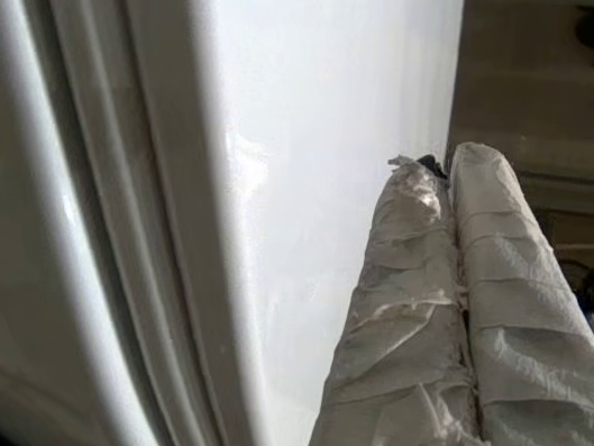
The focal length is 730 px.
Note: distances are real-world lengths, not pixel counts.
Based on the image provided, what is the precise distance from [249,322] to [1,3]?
105 mm

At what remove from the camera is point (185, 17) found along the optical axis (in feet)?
0.550

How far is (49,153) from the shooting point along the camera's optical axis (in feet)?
0.616

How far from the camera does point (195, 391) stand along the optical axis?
0.237m

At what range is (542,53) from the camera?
1.843 m

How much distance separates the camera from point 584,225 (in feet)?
4.678

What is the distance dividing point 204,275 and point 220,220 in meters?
0.020

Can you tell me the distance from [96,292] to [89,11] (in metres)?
0.081

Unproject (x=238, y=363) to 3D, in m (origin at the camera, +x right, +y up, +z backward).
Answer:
(-0.017, -0.042, -0.226)

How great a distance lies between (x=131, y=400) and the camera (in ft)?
0.788

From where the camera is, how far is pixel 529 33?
72.43 inches

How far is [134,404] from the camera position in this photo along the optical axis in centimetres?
24.1

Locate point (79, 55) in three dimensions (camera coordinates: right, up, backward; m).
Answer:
(-0.050, 0.039, -0.175)

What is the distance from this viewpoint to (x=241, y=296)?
0.694 feet

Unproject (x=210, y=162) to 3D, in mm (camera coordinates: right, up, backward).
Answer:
(-21, 15, -188)
